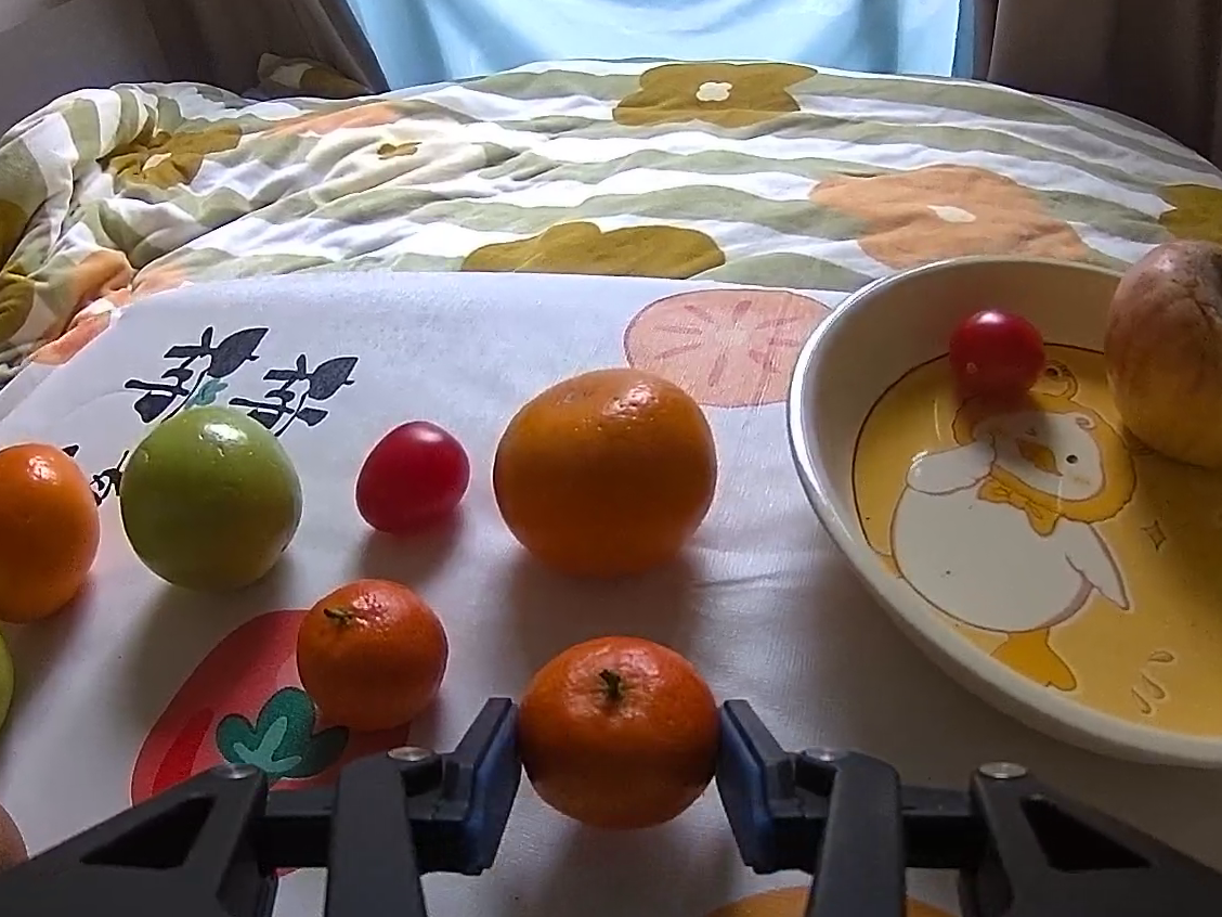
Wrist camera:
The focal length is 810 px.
Turn this picture upside down. Is the blemished apple then on the right or left of the small tangerine at <619, 732>?

left

A vertical partition drawn in the image halfway between the cherry tomato at <995, 352> and the blemished apple splits the picture in two. Which part holds the blemished apple: right or left?

right

If a crop box centered on the small tangerine at <619, 732> were slid until it was centered on the cherry tomato at <995, 352>, would it slide right or left?

right

